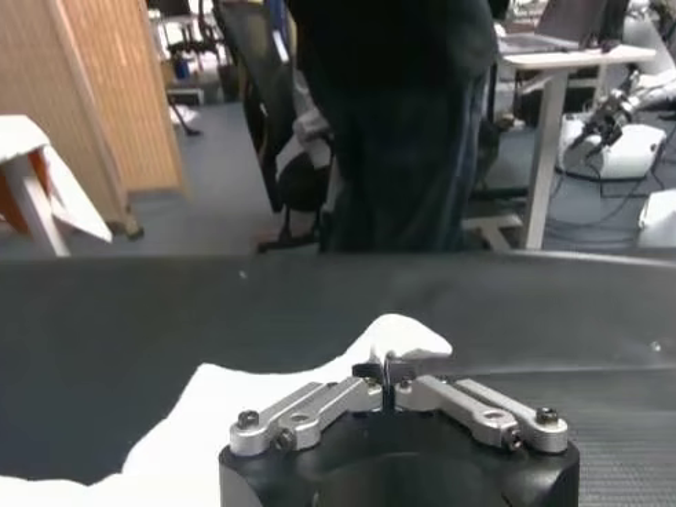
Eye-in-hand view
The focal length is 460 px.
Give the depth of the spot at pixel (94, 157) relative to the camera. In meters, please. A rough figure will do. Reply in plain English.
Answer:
Depth: 2.0 m.
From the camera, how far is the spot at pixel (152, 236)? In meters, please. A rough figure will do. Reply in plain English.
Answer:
The depth is 2.2 m.
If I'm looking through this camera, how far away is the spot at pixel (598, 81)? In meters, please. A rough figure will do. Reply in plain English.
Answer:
About 3.0 m from the camera.
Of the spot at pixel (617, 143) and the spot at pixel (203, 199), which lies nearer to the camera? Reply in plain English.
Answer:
The spot at pixel (617, 143).
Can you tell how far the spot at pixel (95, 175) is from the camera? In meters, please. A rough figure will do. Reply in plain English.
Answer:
2.0 m or so.
